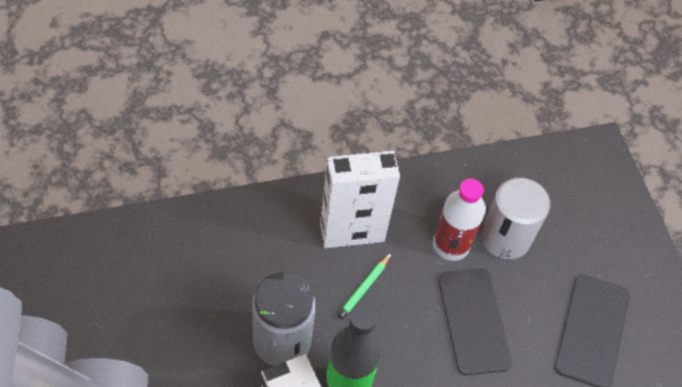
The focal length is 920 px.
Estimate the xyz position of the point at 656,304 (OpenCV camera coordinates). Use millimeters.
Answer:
(447, 157, 1314)

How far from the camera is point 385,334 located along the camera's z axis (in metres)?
1.258

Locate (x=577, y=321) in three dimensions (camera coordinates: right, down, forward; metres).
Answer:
(0.328, 0.178, 1.281)

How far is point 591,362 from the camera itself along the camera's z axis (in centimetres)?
124.9

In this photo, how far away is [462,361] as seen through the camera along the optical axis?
123.6cm

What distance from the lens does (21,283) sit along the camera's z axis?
1258mm

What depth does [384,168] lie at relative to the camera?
1.191 metres

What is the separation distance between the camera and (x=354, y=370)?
3.536ft

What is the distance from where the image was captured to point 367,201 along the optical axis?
1.229 meters

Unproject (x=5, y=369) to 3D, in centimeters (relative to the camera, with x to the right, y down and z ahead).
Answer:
(-29.2, 15.3, 78.1)

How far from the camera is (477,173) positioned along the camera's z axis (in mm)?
1410

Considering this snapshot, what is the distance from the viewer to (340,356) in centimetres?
107.5
